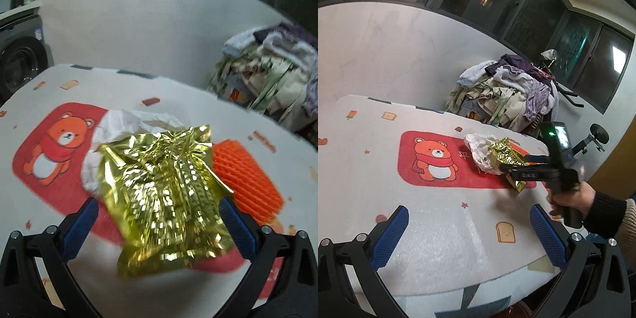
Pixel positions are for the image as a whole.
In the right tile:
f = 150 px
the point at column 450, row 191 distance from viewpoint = 27.0 cm.
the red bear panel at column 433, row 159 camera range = 31.7 cm.
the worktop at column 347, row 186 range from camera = 17.1 cm.
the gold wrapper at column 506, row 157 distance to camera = 35.4 cm.
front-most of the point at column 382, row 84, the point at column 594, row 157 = The point at column 382, row 84.
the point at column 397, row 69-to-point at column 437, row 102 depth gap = 35.7 cm.
